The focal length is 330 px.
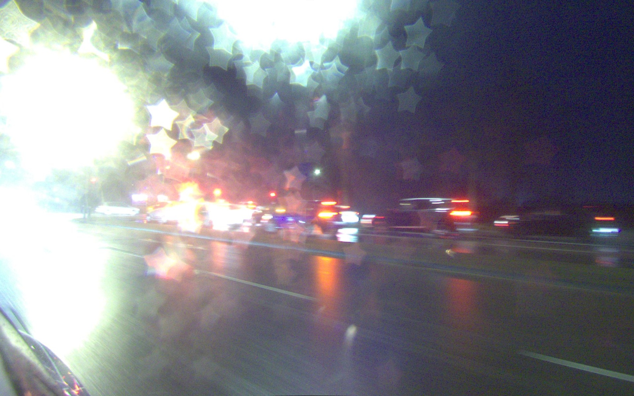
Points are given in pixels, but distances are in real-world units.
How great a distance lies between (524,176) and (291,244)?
1012 inches

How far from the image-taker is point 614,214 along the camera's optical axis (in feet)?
41.8

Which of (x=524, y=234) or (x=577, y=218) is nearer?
(x=577, y=218)

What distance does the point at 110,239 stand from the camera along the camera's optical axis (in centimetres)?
1334

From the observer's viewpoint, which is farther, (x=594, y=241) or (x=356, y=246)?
(x=594, y=241)

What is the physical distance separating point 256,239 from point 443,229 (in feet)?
24.5

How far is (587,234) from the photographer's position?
1312 centimetres

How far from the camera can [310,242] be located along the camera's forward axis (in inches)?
435

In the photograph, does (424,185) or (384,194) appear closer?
(424,185)

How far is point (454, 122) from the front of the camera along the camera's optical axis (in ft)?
74.9

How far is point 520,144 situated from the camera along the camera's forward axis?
26.9 m

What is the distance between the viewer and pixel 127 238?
14.0m

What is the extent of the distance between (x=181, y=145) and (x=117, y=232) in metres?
25.7

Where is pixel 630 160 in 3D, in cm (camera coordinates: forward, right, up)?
(2249, 2174, 245)

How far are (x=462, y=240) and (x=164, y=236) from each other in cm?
1282

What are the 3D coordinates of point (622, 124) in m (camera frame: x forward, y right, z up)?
(23.03, 21.69, 4.90)

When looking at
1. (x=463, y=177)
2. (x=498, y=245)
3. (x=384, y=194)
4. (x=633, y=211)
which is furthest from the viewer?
(x=463, y=177)

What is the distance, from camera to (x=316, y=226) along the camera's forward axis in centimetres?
1367

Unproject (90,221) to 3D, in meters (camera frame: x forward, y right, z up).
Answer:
(25.30, -17.03, -1.84)

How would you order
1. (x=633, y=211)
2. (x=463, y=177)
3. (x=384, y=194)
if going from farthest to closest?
1. (x=463, y=177)
2. (x=384, y=194)
3. (x=633, y=211)

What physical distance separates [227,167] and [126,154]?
50.4 ft

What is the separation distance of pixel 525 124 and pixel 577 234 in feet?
62.6

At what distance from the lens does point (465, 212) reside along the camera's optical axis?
510 inches
